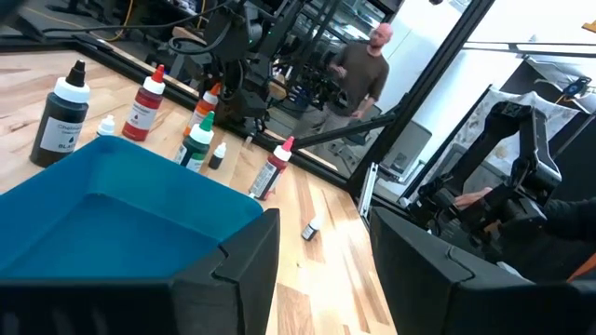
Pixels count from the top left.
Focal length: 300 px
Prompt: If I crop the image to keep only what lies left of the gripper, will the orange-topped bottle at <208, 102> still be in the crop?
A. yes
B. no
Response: A

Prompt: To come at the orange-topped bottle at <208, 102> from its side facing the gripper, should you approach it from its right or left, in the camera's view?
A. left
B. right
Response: B

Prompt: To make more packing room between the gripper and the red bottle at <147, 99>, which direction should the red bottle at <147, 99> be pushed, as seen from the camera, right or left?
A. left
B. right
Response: A

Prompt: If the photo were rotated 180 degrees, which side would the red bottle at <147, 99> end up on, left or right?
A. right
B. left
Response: A

